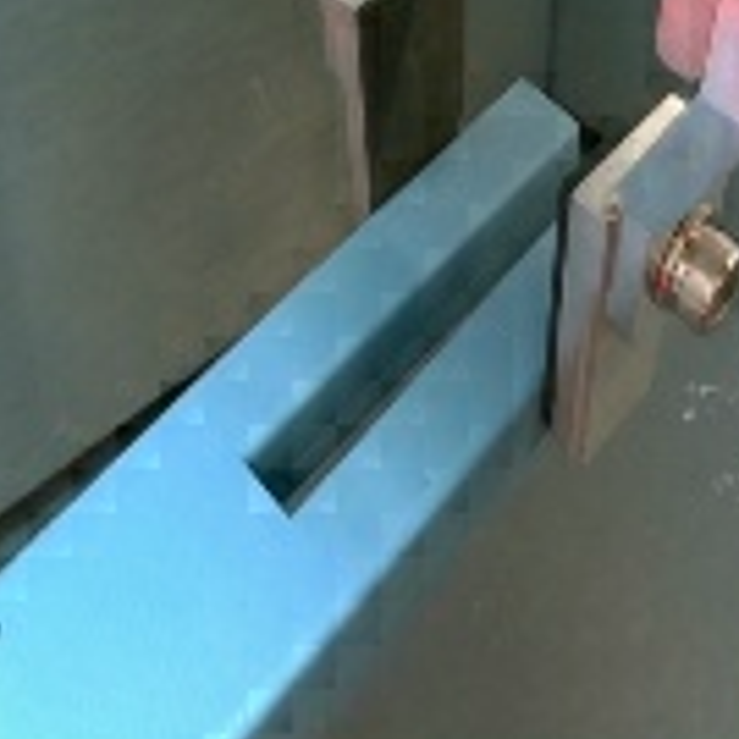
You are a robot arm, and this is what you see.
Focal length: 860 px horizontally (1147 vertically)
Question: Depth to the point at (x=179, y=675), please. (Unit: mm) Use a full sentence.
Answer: The z-distance from the camera to the point at (x=179, y=675) is 109 mm.

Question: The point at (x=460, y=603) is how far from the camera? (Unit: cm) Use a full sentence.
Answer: The range from the camera to the point at (x=460, y=603) is 22.7 cm.

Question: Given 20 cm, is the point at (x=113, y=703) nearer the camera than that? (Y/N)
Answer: Y.

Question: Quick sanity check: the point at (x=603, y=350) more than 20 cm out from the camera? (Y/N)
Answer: N.

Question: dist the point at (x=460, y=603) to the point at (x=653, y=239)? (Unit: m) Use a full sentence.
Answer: In the real scene, the point at (x=460, y=603) and the point at (x=653, y=239) are separated by 0.135 m, point to point.

